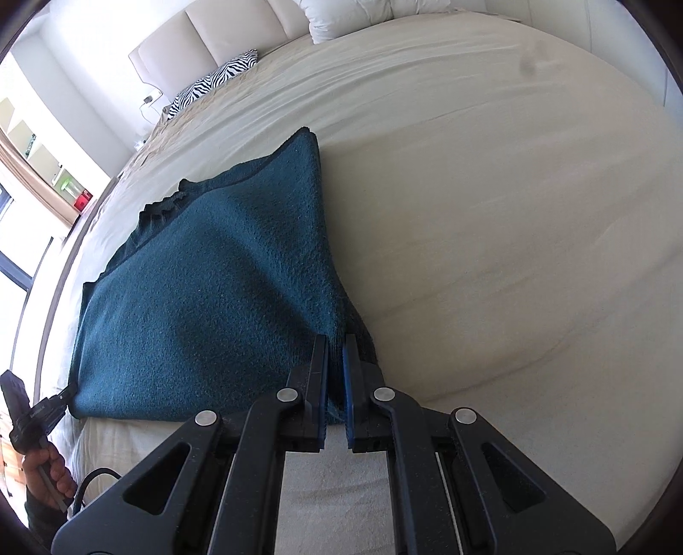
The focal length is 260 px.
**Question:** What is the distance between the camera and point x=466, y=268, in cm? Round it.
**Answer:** 15 centimetres

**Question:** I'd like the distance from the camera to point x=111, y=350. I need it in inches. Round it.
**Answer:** 9 inches

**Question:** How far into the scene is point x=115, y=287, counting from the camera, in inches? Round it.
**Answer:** 11 inches

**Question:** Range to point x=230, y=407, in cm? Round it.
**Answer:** 14 centimetres

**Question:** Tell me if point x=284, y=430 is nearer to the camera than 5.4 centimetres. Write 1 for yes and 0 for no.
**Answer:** 0

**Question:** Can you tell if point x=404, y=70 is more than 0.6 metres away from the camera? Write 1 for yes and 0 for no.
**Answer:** 0

